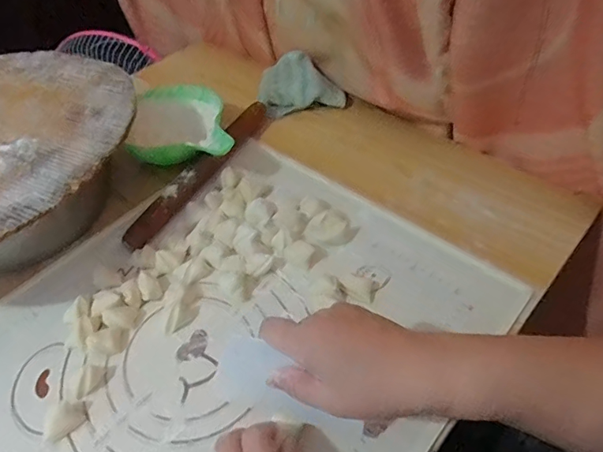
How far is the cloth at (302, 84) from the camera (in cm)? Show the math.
Edges: (257, 96), (347, 96)
Physical size ≈ 13.5 cm
Size in the image = 347 − 257 = 90 px
Focal length ≈ 470 px
Distance from the camera = focal length × physical size / size in the image = 470 × 13.5 / 90 = 70.5 cm
